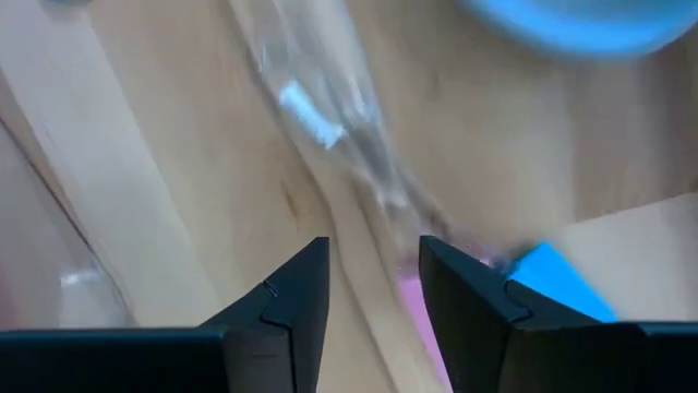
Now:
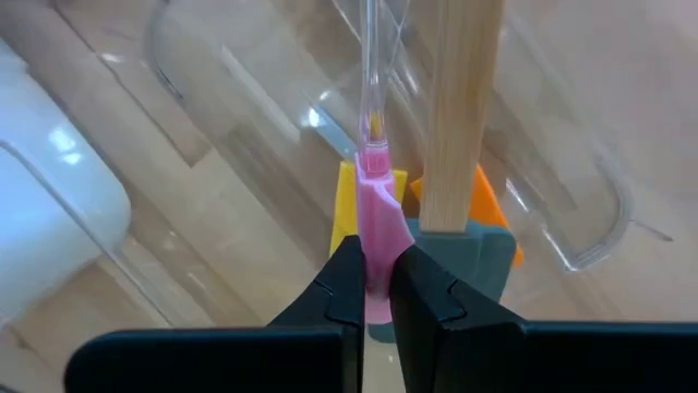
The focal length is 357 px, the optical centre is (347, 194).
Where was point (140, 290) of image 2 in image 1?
out of view
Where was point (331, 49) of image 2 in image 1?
out of view
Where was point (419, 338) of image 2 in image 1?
on the gripper
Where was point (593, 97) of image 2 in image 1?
out of view
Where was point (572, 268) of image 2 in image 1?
out of view
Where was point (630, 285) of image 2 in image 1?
out of view
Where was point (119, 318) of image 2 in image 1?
out of view
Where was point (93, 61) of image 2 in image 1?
out of view
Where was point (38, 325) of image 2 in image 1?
out of view
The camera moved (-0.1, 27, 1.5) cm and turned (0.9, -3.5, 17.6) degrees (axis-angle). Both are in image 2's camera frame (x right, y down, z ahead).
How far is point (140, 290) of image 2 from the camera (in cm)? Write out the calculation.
In image 1: out of view, so can't triangulate
Depth ~ 21.2 cm
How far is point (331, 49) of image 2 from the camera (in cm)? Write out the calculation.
In image 1: out of view, so can't triangulate
Depth ~ 16.5 cm
